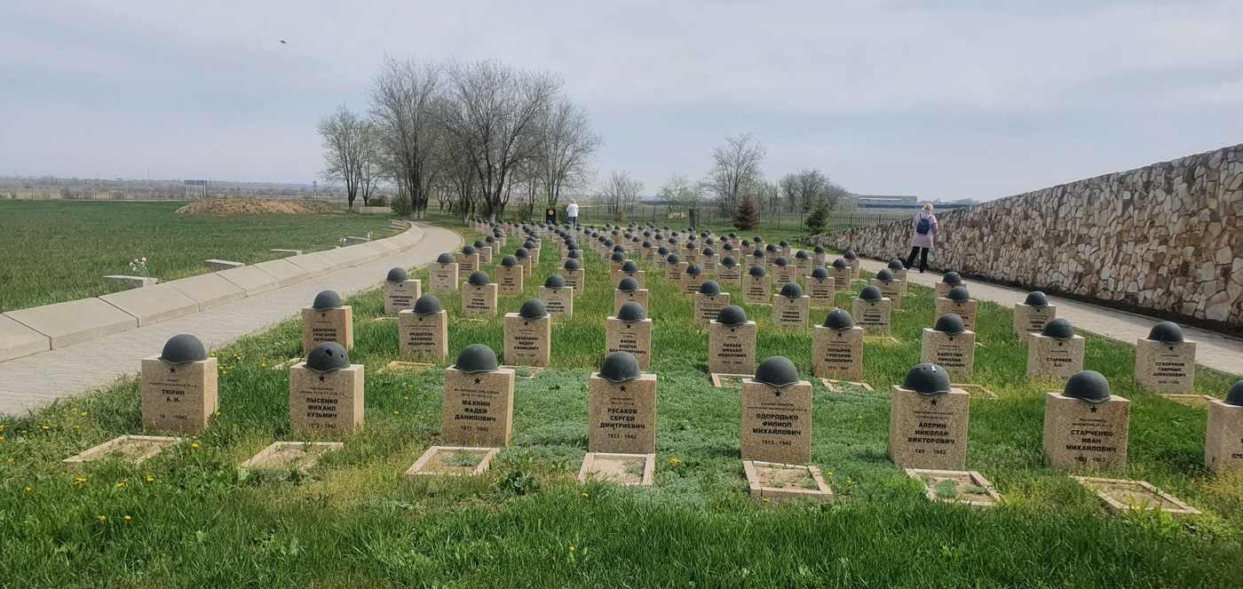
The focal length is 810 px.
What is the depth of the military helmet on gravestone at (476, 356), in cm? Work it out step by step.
Endpoints: (454, 366), (498, 363)
Actual size ≈ 33.3 cm
Size in pixels = √((498 − 454)² + (366 − 363)²) = 44 px
Distance = focal length × actual size ÷ size in pixels = 810 × 33.3 ÷ 44 = 613.0 cm
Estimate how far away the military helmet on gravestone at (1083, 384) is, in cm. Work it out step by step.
Endpoints: (1065, 385), (1110, 395)
Actual size ≈ 33.4 cm
Size in pixels = √((1110 − 1065)² + (395 − 385)²) = 46 px
Distance = focal length × actual size ÷ size in pixels = 810 × 33.4 ÷ 46 = 588.1 cm
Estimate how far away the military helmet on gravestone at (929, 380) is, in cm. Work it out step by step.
Endpoints: (902, 385), (950, 385)
Actual size ≈ 34.9 cm
Size in pixels = 950 − 902 = 48 px
Distance = focal length × actual size ÷ size in pixels = 810 × 34.9 ÷ 48 = 588.9 cm
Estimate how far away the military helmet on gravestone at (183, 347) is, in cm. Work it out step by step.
Endpoints: (159, 357), (204, 349)
Actual size ≈ 36.8 cm
Size in pixels = √((204 − 159)² + (357 − 349)²) = 46 px
Distance = focal length × actual size ÷ size in pixels = 810 × 36.8 ÷ 46 = 648.0 cm
